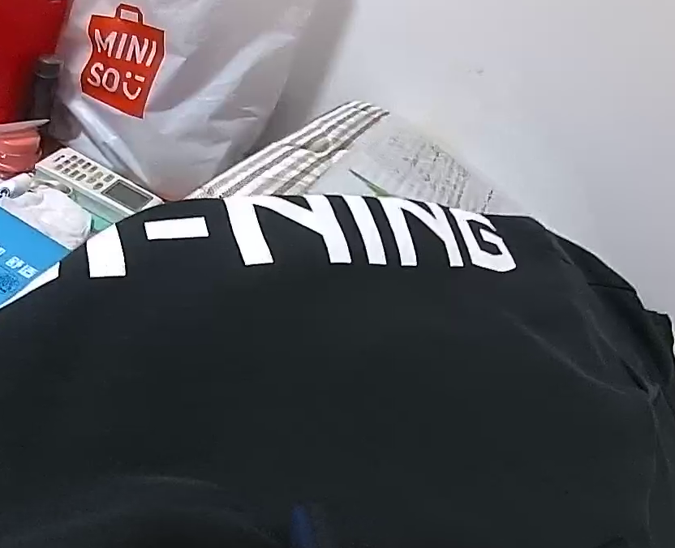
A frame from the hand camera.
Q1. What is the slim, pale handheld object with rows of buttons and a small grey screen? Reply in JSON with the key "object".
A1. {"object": "remote control"}

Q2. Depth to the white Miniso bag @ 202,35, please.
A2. 38.2cm

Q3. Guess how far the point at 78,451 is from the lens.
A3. 10.2cm

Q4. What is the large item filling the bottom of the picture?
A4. Black fabric, likely a garment

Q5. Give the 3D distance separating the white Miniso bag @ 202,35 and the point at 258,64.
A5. 6.3cm

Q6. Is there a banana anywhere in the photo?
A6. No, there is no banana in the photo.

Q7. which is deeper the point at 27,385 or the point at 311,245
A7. The point at 311,245

